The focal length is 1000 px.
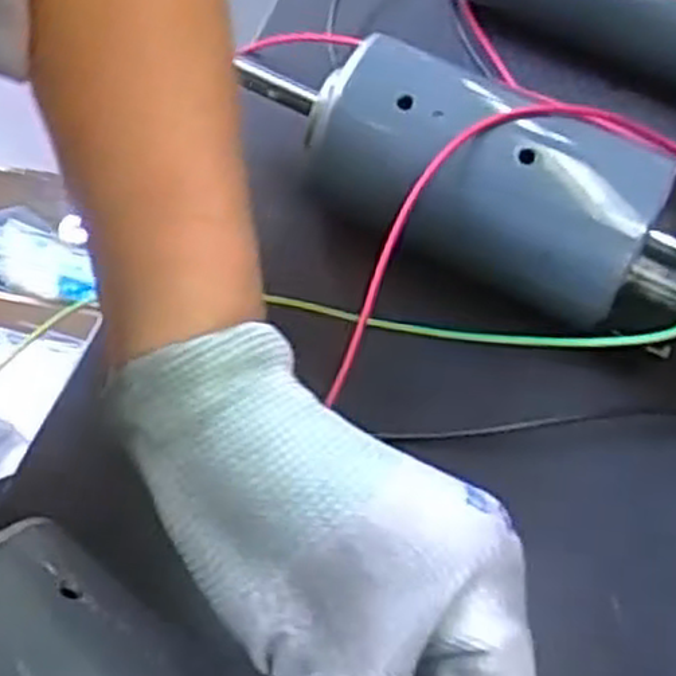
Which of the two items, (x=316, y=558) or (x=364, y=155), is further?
(x=364, y=155)

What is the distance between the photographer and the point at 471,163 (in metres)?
0.38

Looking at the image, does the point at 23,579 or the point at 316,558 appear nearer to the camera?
the point at 316,558

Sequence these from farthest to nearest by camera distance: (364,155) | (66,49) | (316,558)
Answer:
(364,155)
(66,49)
(316,558)

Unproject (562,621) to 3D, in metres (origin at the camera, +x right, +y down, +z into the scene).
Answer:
(0.079, 0.100, 0.363)

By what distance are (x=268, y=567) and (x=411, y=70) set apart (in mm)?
229

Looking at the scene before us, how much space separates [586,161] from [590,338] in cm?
6.5

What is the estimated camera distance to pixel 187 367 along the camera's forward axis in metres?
0.23

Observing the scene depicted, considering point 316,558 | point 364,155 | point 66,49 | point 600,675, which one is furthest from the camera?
point 364,155

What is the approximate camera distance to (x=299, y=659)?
0.23 metres

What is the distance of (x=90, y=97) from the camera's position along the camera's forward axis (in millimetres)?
261

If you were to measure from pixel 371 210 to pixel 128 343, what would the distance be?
0.570 ft

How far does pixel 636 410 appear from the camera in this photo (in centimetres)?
39.8

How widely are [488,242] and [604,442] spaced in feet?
0.29

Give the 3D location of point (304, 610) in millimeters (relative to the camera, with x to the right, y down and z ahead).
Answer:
(-8, 61, 225)

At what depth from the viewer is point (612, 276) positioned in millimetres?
375

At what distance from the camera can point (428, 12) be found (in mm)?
510

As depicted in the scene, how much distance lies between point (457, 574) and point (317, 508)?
35 mm

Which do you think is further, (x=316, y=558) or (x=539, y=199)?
(x=539, y=199)

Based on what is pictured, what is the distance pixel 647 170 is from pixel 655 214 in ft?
0.05

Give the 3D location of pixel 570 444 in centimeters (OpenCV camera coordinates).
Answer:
(8.9, 4.0, 38.9)

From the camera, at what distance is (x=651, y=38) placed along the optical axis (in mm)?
460

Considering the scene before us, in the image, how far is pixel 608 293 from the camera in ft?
1.24
